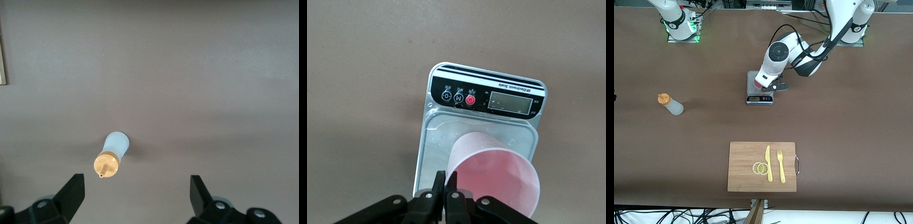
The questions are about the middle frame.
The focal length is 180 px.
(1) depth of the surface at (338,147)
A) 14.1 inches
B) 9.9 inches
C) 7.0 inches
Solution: B)
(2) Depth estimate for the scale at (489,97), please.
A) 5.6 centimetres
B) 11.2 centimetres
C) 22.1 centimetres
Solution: C)
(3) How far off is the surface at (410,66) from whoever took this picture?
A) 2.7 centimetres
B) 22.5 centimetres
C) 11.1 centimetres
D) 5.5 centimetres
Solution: B)
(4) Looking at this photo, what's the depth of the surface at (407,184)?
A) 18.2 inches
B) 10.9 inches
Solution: B)
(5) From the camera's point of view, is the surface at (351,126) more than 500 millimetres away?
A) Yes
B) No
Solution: B)
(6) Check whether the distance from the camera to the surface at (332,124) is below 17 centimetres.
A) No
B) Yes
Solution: A)
